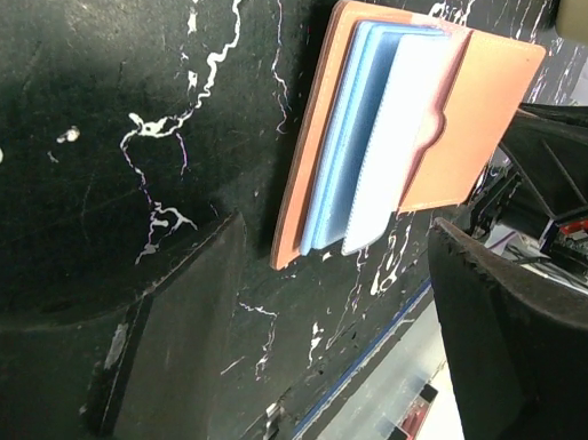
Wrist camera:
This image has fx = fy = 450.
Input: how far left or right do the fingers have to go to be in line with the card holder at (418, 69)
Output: 3.2cm right
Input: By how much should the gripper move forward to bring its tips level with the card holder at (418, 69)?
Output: 6.1cm
